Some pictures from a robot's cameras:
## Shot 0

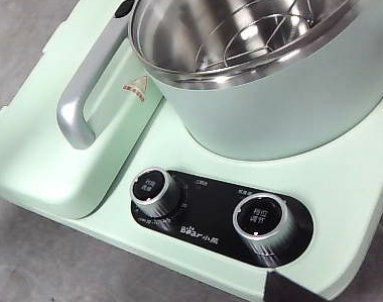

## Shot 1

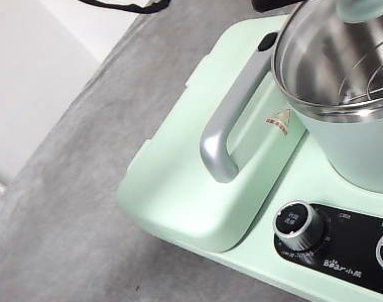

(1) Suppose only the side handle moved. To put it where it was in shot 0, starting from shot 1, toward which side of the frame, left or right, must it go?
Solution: left
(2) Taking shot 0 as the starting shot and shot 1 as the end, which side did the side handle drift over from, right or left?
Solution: left
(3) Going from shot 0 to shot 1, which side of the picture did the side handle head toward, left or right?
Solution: right
